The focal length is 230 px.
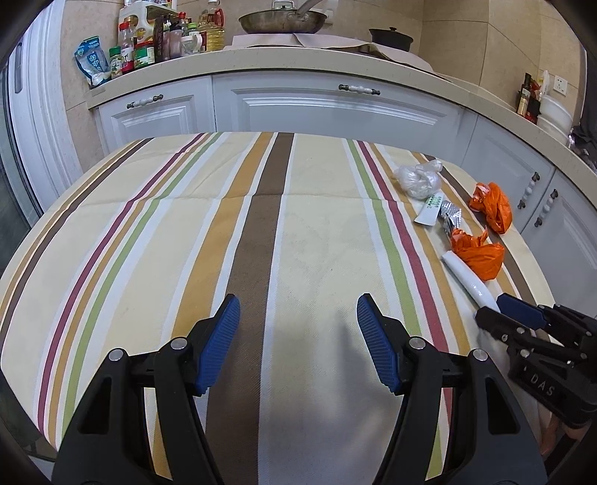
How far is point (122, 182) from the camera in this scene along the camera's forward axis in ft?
0.865

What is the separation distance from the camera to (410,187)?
0.252m

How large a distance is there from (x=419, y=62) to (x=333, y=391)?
3.138 ft

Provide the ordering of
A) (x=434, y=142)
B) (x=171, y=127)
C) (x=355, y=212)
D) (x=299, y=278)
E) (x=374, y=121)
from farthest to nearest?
(x=434, y=142) → (x=374, y=121) → (x=171, y=127) → (x=355, y=212) → (x=299, y=278)

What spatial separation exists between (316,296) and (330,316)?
0.018 meters

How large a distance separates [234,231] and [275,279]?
0.063 meters

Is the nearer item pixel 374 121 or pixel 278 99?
pixel 278 99

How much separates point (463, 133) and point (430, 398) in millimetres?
880

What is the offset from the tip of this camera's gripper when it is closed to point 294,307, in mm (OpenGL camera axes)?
(-3, -10, -20)

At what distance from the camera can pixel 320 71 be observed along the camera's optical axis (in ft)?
1.573

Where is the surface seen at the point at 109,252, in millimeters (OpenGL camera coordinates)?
(-189, -11, -171)

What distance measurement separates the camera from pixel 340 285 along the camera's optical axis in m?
0.166

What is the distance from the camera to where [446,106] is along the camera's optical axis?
1.799 feet

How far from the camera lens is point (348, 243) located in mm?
197

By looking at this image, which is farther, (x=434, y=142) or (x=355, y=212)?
(x=434, y=142)

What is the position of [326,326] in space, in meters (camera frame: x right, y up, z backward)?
(0.018, -0.056, -0.142)

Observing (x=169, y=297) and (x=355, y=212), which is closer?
(x=169, y=297)

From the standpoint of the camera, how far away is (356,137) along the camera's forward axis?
2.061ft

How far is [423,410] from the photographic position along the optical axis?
4.3 centimetres

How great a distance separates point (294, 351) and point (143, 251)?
158 millimetres

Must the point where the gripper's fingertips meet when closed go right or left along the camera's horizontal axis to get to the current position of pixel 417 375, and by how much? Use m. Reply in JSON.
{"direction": "right", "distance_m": 0.037}

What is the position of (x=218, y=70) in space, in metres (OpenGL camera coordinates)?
(-0.205, 0.431, -0.436)

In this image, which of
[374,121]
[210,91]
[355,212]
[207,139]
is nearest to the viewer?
[355,212]

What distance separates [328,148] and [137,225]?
0.983 feet

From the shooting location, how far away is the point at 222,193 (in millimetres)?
242

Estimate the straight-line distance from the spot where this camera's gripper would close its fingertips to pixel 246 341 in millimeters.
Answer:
43

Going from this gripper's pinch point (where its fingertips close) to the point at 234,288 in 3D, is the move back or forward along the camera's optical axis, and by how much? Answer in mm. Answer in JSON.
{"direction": "forward", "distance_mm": 28}
